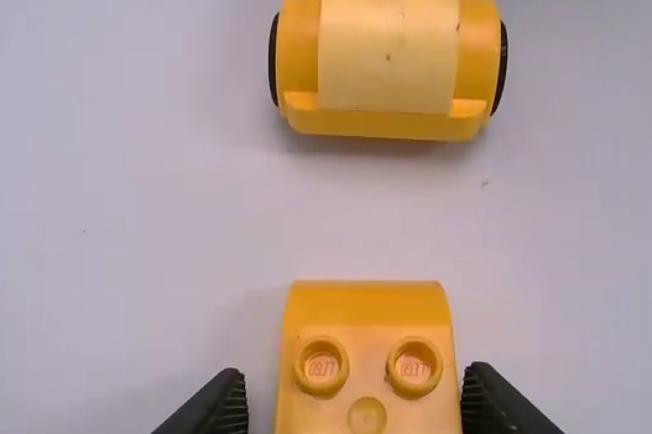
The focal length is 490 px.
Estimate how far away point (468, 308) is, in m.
0.113
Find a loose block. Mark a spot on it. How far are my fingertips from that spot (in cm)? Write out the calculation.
Where the fingertips would meet: pixel (355, 392), depth ≈ 9.5 cm
Loose block: pixel (368, 418), depth ≈ 8.0 cm
Forward = object depth - fingertip depth = 8.0 - 9.5 = -1.5 cm
Right of the fingertips ≈ 0.2 cm
Down from the fingertips ≈ -0.1 cm
Straight-line distance = sqrt(forward^2 + right^2 + down^2) = sqrt((-1.5)^2 + 0.2^2 + (-0.1)^2) = 1.5 cm
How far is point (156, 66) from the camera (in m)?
0.156
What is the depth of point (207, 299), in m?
0.114
